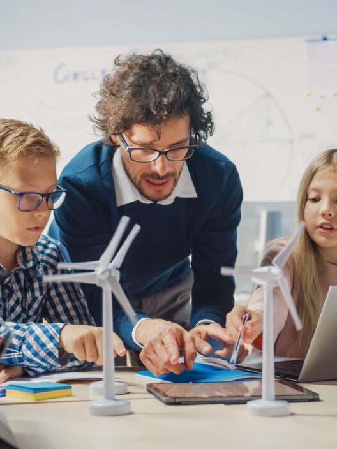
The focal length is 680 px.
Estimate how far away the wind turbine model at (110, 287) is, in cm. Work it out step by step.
Edges: (123, 215), (115, 416)
Real size ~ 36.5 cm
Apparent size = sqrt((123 - 115)**2 + (416 - 215)**2) = 201 px
Distance = focal length * real size / apparent size = 680 * 36.5 / 201 = 123.5 cm
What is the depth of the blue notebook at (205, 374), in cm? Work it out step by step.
Edges: (137, 376), (253, 373)
Real size ~ 26.2 cm
Apparent size = sqrt((253 - 137)**2 + (376 - 373)**2) = 116 px
Distance = focal length * real size / apparent size = 680 * 26.2 / 116 = 153.6 cm
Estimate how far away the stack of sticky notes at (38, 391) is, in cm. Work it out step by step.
Edges: (5, 392), (72, 389)
Real size ~ 13.5 cm
Apparent size = sqrt((72 - 5)**2 + (392 - 389)**2) = 67 px
Distance = focal length * real size / apparent size = 680 * 13.5 / 67 = 137.0 cm
